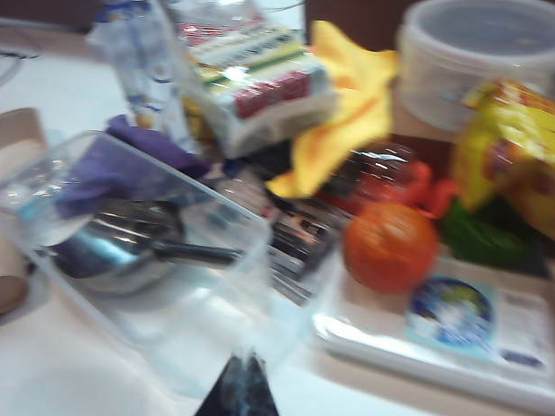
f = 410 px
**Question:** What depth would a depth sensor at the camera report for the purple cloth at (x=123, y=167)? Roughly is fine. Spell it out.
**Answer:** four hundred eighty-seven millimetres

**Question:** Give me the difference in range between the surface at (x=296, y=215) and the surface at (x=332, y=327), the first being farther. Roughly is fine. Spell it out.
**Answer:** ninety-three millimetres

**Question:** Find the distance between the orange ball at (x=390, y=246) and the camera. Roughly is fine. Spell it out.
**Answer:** three hundred six millimetres

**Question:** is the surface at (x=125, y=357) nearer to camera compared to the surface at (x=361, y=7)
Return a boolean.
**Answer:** true

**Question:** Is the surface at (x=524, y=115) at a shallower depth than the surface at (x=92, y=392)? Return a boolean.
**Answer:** true

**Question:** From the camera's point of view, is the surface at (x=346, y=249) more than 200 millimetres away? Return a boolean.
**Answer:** true

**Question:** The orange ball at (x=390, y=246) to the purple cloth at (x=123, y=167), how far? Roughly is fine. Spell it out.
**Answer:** three hundred thirty-two millimetres

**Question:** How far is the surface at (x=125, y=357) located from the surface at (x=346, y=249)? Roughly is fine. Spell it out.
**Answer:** two hundred twenty-four millimetres

